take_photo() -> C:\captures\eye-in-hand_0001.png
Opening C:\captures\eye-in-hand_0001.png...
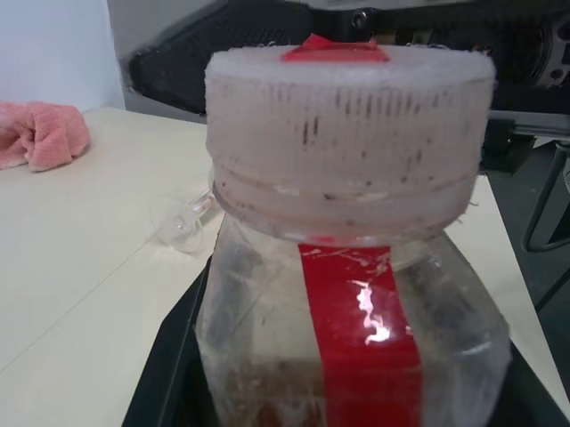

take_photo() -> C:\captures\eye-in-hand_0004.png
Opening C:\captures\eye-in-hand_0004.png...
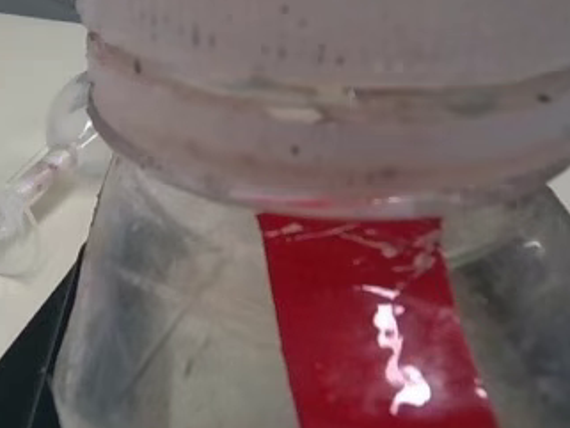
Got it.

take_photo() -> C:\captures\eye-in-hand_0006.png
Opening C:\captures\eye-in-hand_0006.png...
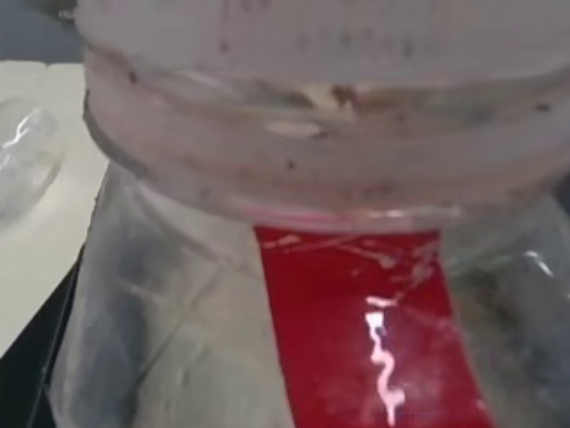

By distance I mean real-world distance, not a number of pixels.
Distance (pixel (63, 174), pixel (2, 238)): 2.6 in
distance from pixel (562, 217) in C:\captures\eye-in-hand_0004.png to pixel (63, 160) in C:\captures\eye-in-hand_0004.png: 15.6 in
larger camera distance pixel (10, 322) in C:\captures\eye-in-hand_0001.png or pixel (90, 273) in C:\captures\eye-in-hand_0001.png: Pixel (90, 273) in C:\captures\eye-in-hand_0001.png
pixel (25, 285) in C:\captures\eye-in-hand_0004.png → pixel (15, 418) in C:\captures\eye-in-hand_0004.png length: 12.4 in
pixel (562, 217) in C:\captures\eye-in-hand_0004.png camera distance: 2.9 in
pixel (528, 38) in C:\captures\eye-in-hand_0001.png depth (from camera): 3.4 in
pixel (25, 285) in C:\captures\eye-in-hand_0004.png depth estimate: 14.1 in
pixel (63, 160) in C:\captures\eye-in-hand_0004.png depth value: 17.0 in
